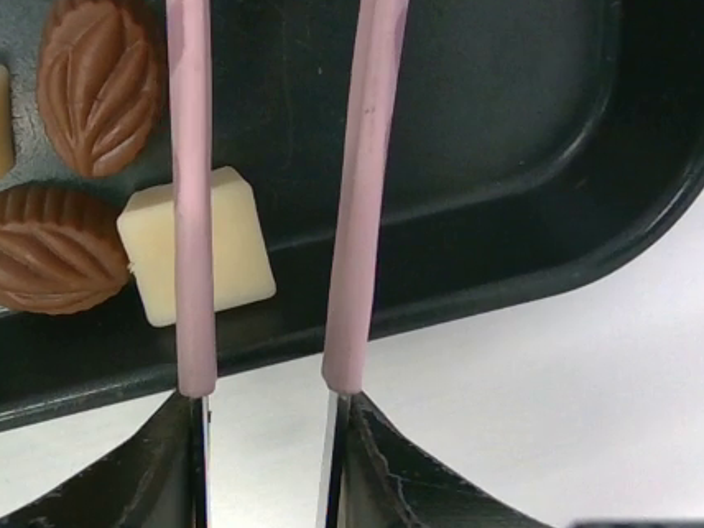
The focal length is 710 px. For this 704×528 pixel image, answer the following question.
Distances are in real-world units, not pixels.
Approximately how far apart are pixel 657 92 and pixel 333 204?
0.071 meters

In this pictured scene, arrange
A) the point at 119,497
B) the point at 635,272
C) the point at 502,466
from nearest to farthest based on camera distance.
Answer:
the point at 119,497 → the point at 635,272 → the point at 502,466

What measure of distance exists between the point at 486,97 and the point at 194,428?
0.314ft

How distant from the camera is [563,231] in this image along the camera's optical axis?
0.164 m

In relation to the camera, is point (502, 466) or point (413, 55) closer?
point (413, 55)

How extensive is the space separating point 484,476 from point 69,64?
164mm

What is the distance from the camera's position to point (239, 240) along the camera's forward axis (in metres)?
0.142

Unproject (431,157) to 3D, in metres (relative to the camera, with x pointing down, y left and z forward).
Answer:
(-0.024, -0.017, 0.164)

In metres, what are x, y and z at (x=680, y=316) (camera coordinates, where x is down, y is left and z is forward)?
(0.015, -0.090, 0.207)

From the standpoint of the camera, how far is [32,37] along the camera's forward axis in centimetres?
13.0

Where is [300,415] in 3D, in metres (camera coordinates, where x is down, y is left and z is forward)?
(0.041, 0.014, 0.189)

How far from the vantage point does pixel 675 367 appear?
0.707 feet

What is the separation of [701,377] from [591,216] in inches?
3.46

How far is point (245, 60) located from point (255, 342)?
2.25 inches

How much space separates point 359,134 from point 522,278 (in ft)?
0.191

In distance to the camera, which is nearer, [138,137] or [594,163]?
[138,137]

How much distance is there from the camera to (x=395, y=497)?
0.083m

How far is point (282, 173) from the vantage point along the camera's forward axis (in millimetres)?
156

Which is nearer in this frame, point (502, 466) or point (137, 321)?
point (137, 321)

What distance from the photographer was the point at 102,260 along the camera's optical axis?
0.139 meters

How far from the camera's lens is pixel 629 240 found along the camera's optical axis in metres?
0.158

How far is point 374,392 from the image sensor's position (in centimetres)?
19.2

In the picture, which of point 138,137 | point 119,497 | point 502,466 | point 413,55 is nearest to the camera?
point 119,497
